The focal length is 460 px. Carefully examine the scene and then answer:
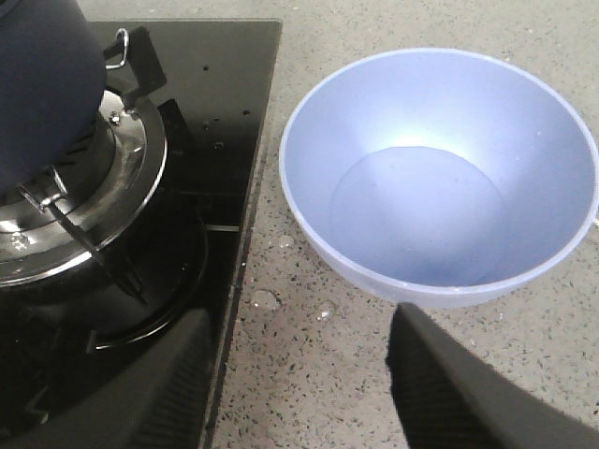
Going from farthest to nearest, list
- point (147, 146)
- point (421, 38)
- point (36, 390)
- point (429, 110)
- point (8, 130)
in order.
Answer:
point (421, 38) → point (147, 146) → point (429, 110) → point (36, 390) → point (8, 130)

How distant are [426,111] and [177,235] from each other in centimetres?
17.1

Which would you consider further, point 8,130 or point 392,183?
point 392,183

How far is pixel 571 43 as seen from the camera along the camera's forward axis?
1.190 ft

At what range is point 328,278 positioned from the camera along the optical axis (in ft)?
0.887

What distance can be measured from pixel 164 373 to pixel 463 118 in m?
0.246

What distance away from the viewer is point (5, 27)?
0.188m

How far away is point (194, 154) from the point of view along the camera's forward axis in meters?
0.323

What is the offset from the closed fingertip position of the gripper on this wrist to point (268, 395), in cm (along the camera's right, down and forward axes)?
(-1.9, 6.2, 12.1)

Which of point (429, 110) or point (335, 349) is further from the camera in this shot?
point (429, 110)

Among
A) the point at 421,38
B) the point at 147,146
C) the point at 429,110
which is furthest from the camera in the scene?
the point at 421,38

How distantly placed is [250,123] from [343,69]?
0.102 m

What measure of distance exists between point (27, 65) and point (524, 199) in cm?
26.3

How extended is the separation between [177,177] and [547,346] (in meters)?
0.243

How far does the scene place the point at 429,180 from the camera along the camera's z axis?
11.50 inches

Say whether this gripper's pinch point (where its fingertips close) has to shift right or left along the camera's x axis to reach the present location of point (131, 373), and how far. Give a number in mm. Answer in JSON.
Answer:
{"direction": "left", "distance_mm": 31}

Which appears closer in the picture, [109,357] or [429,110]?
[109,357]

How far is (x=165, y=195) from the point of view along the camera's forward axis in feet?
1.000

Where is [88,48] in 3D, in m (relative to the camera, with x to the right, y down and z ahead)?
(-0.113, -0.088, 0.244)

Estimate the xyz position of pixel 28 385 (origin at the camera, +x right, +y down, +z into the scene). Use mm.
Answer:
(-145, 90, 244)

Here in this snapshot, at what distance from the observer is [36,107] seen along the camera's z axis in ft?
0.708

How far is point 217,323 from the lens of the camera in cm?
25.7

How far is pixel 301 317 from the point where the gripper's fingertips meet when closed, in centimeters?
14.4

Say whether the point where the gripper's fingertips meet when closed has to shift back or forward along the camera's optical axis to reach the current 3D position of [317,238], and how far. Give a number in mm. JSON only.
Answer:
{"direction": "forward", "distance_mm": 84}

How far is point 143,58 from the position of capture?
32.0 centimetres

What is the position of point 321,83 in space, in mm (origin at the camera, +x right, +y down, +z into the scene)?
(10, -72, 251)
